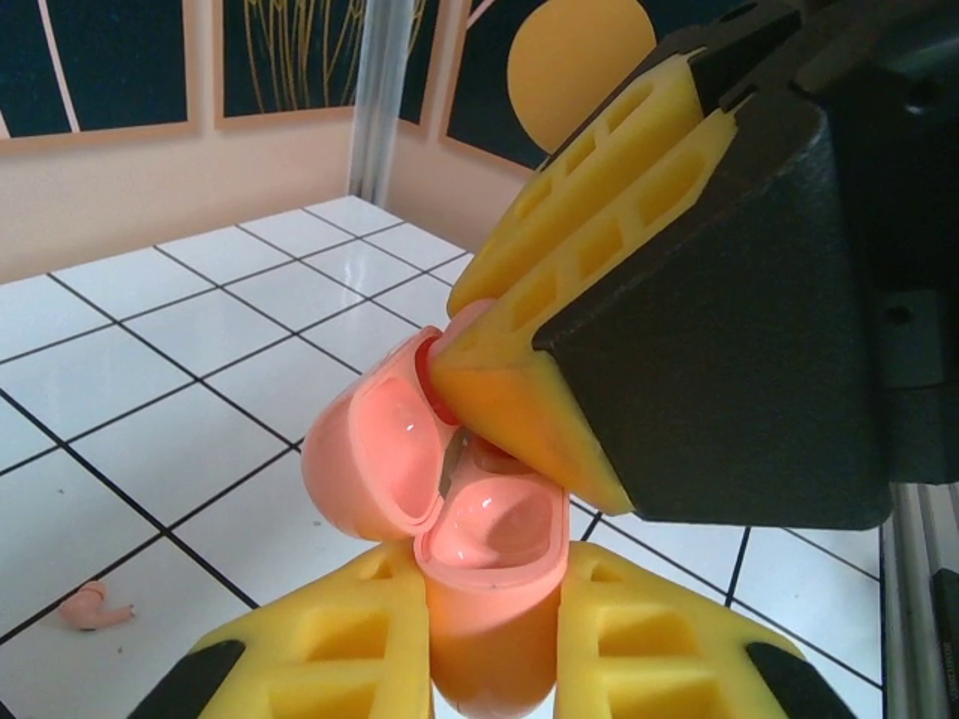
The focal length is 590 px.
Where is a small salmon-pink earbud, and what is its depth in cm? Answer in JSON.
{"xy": [81, 610], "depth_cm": 29.1}
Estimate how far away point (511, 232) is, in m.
0.114
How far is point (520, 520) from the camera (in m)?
0.092
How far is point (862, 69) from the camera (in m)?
0.055
